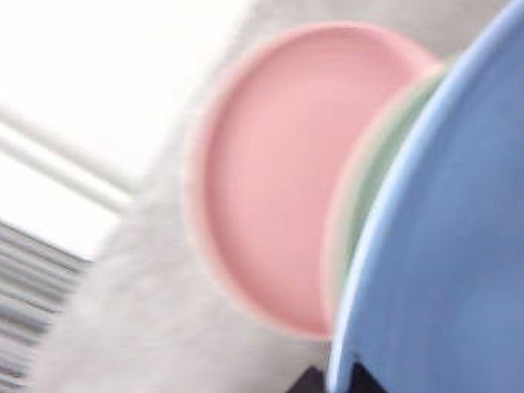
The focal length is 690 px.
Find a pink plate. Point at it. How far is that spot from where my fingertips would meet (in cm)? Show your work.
Where the fingertips would meet: pixel (338, 389), depth ≈ 12.3 cm
Pink plate: pixel (291, 112), depth ≈ 43.7 cm
Forward = object depth − fingertip depth = 43.7 − 12.3 = 31.4 cm
Right of the fingertips ≈ -2.7 cm
Down from the fingertips ≈ -9.9 cm
Total distance = √(forward² + right² + down²) = √(31.4² + (-2.7)² + (-9.9)²) = 33.0 cm
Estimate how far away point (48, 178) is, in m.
1.480
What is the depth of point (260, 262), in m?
0.442
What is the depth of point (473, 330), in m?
0.154
